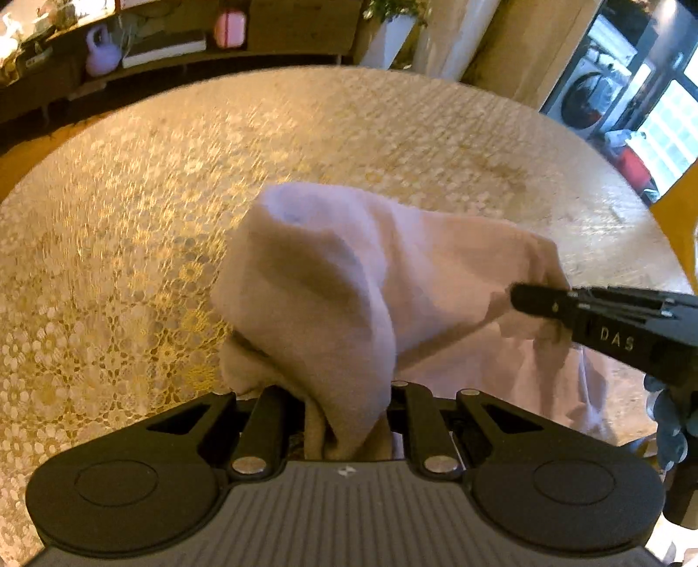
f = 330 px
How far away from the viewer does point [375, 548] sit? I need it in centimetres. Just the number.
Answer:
3.9
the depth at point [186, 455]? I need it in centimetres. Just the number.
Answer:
5.7
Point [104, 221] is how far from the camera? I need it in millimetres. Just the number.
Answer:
240
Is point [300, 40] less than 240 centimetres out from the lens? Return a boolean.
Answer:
True
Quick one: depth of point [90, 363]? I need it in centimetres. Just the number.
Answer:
18.4
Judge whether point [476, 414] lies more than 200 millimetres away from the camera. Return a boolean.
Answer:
False
